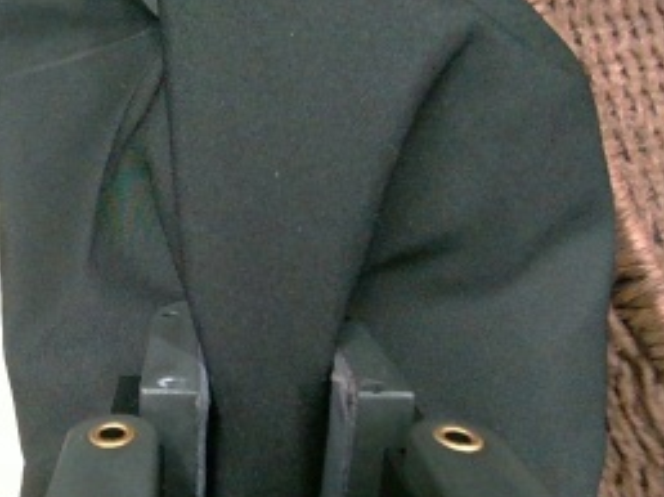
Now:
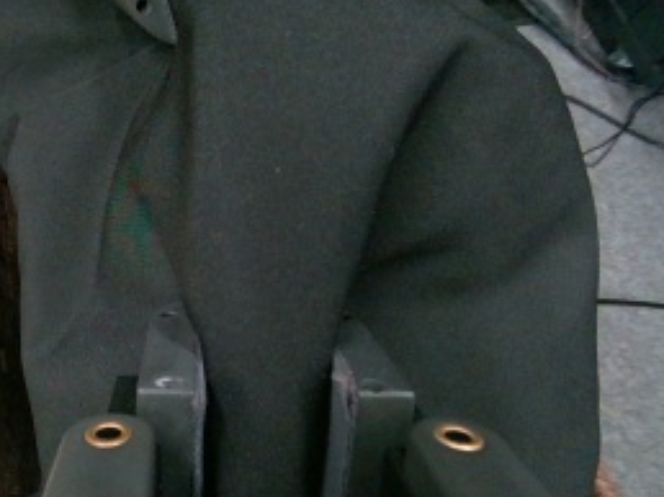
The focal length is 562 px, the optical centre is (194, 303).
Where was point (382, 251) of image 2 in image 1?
moved
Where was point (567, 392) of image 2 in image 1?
moved
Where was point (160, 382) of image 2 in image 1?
moved
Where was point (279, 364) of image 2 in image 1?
moved
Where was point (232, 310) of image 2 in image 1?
moved
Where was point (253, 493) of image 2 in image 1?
moved
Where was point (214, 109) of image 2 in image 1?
moved
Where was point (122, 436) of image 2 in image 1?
on the gripper
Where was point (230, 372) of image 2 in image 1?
moved
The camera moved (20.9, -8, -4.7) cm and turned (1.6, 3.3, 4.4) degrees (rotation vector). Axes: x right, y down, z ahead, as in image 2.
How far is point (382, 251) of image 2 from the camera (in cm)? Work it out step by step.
Same point in image 1: it moved, so can't triangulate
Estimated depth ≈ 9.8 cm
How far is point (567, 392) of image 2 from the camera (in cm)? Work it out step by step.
Same point in image 1: it moved, so can't triangulate
Estimated depth ≈ 10.1 cm
